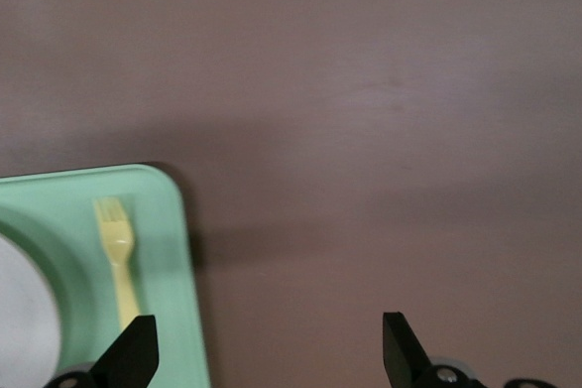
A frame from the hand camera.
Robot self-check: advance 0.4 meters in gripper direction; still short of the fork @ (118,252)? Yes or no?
No.
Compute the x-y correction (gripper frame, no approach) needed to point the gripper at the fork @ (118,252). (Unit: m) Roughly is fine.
Shift 0.14 meters to the left and 0.02 meters down.
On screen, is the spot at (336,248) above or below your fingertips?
In the picture, the spot at (336,248) is above the fingertips.
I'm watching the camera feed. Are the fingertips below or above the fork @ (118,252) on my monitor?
The fingertips appear below the fork @ (118,252) in the 2D image.
